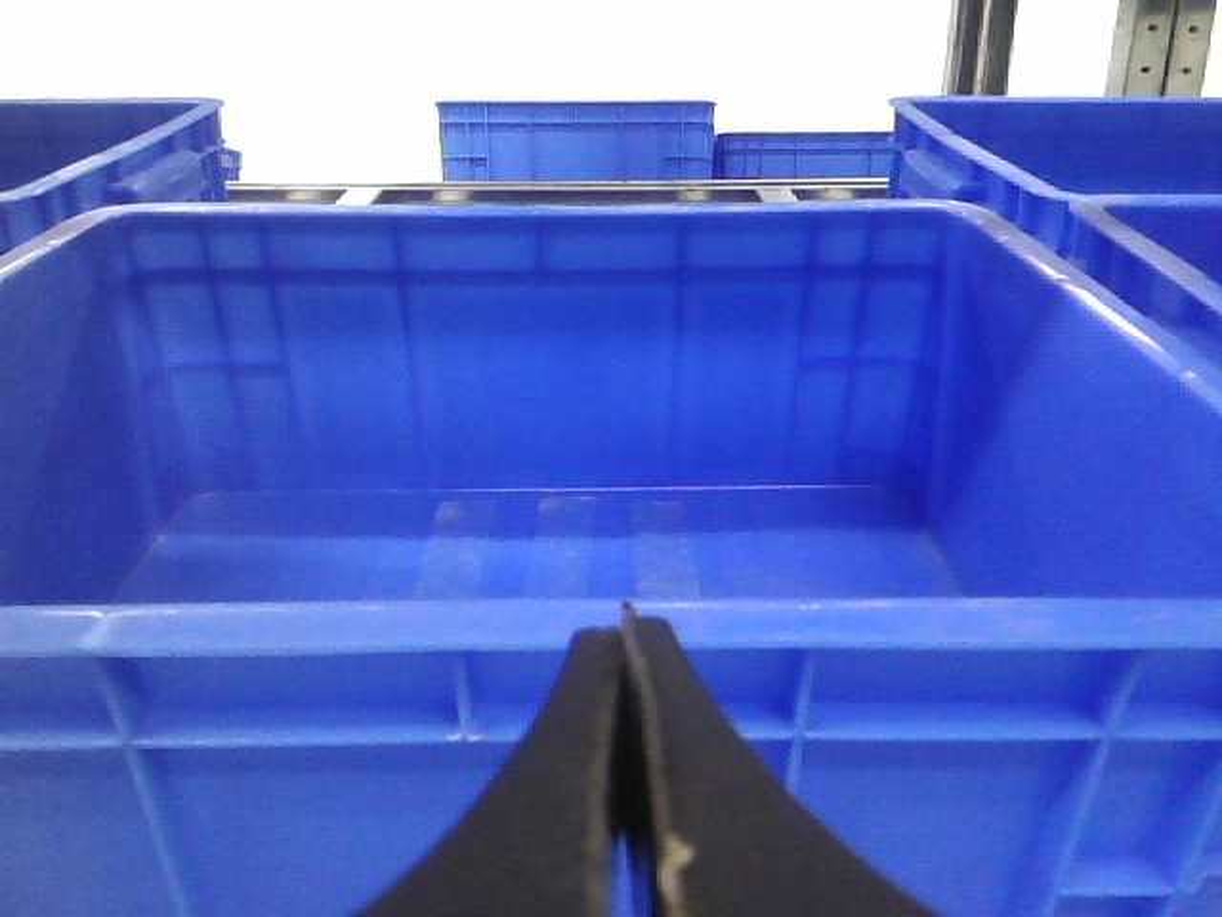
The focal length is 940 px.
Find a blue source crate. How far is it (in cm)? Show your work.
Location: (493, 142)
Opposite edges: (442, 141), (713, 141)
Apparent size = 713 - 442 = 271 px
Physical size: about 42.6 cm
Distance = focal length * physical size / apparent size = 940 * 42.6 / 271 = 147.8 cm
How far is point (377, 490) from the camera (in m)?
0.522
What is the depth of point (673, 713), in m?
0.089
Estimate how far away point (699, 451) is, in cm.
51.6
